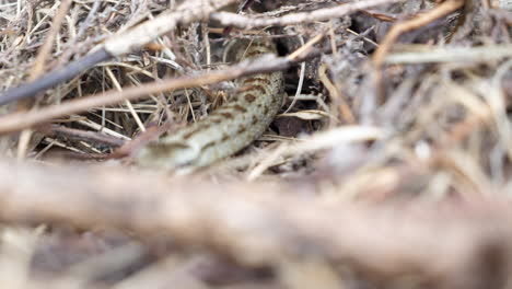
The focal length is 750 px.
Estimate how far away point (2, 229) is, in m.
0.23
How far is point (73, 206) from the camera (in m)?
0.21
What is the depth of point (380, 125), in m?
0.24
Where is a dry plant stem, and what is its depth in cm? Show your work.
Position in the image: (82, 135)
Edge pixels: (41, 128), (124, 142)
Apparent span = sqrt((124 - 41)^2 + (142 - 128)^2) = 84 px
Physical span: about 3.2 cm
Depth = focal length * physical span / apparent span = 750 * 3.2 / 84 = 28.6 cm
